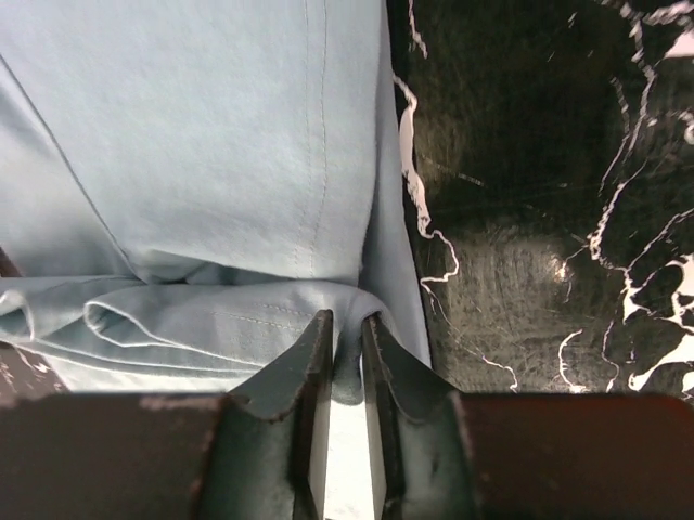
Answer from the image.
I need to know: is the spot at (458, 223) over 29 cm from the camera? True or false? false
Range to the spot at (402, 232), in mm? 161 mm
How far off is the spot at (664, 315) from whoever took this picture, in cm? 14.4 cm
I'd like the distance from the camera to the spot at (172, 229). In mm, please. 189 mm
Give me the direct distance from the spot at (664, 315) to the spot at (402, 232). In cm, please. 9.5 cm
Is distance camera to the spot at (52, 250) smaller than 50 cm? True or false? true
